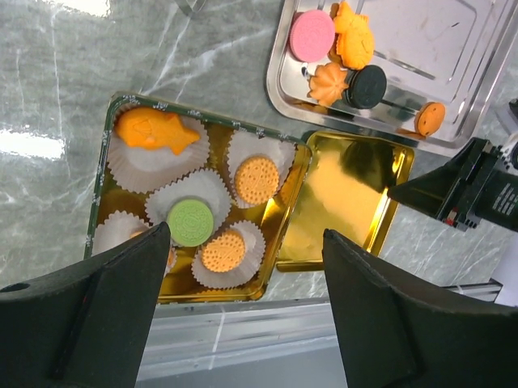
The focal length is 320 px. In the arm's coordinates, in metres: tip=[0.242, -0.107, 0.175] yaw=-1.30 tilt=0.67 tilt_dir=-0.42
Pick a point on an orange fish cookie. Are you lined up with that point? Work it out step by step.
Orange fish cookie: at (154, 131)
Spot straight below the gripper: (174, 158)
Gap right in the picture ~ -0.016 m
Gap up in the picture ~ 0.026 m
Picture right, in the arm's axes = (cos(yaw), sin(yaw)) = (cos(-1.30), sin(-1.30)) = (0.267, -0.964)
Picture up, in the arm's axes = (-sin(yaw), cos(yaw)) = (0.964, 0.267)
Move = gap right * picture right + gap up * picture up = -0.016 * (0.267, -0.964) + 0.026 * (0.964, 0.267) = (0.021, 0.022) m
Goal = tip + move = (0.242, -0.107) + (0.021, 0.022) = (0.263, -0.085) m
Distance to move = sqrt(0.021**2 + 0.022**2) = 0.030 m
Lined up (within 0.02 m)? 0.030 >= 0.02, so no
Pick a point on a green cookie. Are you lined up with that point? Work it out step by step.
Green cookie: at (191, 222)
Spot straight below the gripper: (174, 158)
Gap right in the picture ~ 0.009 m
Gap up in the picture ~ -0.060 m
Picture right, in the arm's axes = (cos(yaw), sin(yaw)) = (cos(-1.30), sin(-1.30)) = (0.267, -0.964)
Picture up, in the arm's axes = (-sin(yaw), cos(yaw)) = (0.964, 0.267)
Move = gap right * picture right + gap up * picture up = 0.009 * (0.267, -0.964) + (-0.060) * (0.964, 0.267) = (-0.055, -0.025) m
Goal = tip + move = (0.242, -0.107) + (-0.055, -0.025) = (0.187, -0.132) m
Distance to move = sqrt((-0.055)**2 + (-0.025)**2) = 0.060 m
Lined up (within 0.02 m)? 0.060 >= 0.02, so no
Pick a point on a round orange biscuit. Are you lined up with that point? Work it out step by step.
Round orange biscuit: at (256, 179)
Spot straight below the gripper: (174, 158)
Gap right in the picture ~ 0.078 m
Gap up in the picture ~ -0.029 m
Picture right, in the arm's axes = (cos(yaw), sin(yaw)) = (cos(-1.30), sin(-1.30)) = (0.267, -0.964)
Picture up, in the arm's axes = (-sin(yaw), cos(yaw)) = (0.964, 0.267)
Move = gap right * picture right + gap up * picture up = 0.078 * (0.267, -0.964) + (-0.029) * (0.964, 0.267) = (-0.007, -0.083) m
Goal = tip + move = (0.242, -0.107) + (-0.007, -0.083) = (0.235, -0.190) m
Distance to move = sqrt((-0.007)**2 + (-0.083)**2) = 0.083 m
Lined up (within 0.02 m)? 0.083 >= 0.02, so no
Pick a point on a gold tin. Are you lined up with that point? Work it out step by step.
Gold tin: at (104, 174)
Spot straight below the gripper: (174, 158)
Gap right in the picture ~ -0.056 m
Gap up in the picture ~ -0.004 m
Picture right, in the arm's axes = (cos(yaw), sin(yaw)) = (cos(-1.30), sin(-1.30)) = (0.267, -0.964)
Picture up, in the arm's axes = (-sin(yaw), cos(yaw)) = (0.964, 0.267)
Move = gap right * picture right + gap up * picture up = -0.056 * (0.267, -0.964) + (-0.004) * (0.964, 0.267) = (-0.019, 0.053) m
Goal = tip + move = (0.242, -0.107) + (-0.019, 0.053) = (0.223, -0.054) m
Distance to move = sqrt((-0.019)**2 + 0.053**2) = 0.056 m
Lined up (within 0.02 m)? 0.056 >= 0.02, so no
